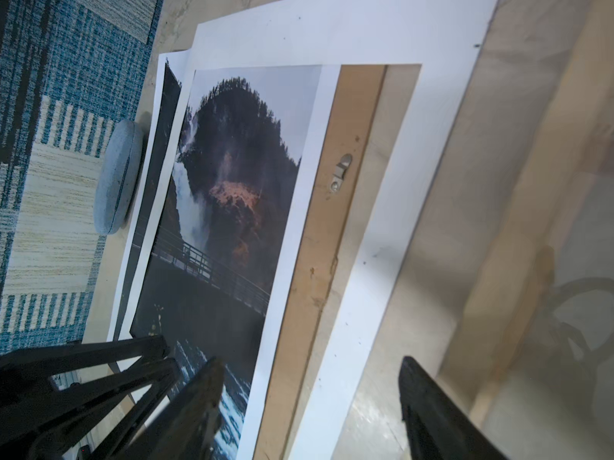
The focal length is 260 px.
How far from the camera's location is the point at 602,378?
8.8 centimetres

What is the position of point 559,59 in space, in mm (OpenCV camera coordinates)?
(103, -65, 102)

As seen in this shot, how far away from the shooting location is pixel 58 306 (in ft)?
1.67

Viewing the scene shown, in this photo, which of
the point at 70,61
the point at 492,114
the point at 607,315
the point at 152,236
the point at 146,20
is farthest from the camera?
the point at 146,20

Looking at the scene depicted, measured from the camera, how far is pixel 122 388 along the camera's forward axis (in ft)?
0.47

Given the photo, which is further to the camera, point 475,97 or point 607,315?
point 475,97

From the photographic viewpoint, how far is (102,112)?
1.499 feet

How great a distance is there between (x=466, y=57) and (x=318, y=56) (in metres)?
0.10

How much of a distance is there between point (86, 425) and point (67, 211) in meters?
0.45

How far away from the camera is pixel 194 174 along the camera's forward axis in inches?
10.62

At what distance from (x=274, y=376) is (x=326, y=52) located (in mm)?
211

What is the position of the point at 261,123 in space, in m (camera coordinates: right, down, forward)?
(-0.037, -0.082, 0.211)

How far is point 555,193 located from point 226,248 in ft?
0.69

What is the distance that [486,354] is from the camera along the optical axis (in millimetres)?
108

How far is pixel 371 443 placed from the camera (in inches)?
5.29

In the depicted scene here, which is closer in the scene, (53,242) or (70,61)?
(70,61)

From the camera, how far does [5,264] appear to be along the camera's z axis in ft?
1.43

